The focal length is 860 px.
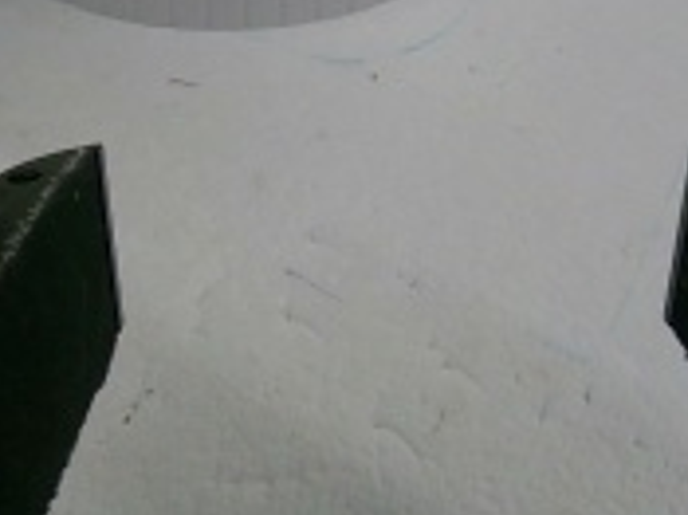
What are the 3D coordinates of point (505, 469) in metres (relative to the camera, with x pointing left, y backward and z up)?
(-0.029, -0.154, -0.038)

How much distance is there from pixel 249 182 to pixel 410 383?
6.2 cm

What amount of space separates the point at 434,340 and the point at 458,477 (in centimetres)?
2.9

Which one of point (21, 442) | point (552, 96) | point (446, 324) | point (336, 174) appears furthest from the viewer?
point (552, 96)

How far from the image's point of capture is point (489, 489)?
15.2 cm

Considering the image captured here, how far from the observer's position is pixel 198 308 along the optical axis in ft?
0.567

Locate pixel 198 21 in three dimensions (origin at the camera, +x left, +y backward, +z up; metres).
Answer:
(0.039, -0.228, 0.063)

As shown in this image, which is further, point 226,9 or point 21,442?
point 226,9

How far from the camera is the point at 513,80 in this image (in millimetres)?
222

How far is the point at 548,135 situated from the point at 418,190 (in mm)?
39

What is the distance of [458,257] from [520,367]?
1.14 inches

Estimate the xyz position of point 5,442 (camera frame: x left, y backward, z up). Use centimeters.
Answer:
(3.1, -7.9, -1.7)

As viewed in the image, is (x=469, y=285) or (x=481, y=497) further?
(x=469, y=285)

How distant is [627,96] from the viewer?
0.220 m

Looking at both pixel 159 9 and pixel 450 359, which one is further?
pixel 159 9

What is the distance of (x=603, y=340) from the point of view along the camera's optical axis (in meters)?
0.173

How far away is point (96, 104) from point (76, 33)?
0.030m

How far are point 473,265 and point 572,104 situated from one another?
61mm

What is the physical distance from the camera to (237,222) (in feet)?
0.616

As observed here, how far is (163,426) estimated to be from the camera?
156 millimetres

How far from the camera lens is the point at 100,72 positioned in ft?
0.711

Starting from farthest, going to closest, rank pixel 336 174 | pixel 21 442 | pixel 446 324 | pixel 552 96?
pixel 552 96 > pixel 336 174 > pixel 446 324 > pixel 21 442

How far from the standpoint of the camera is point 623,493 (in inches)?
6.01
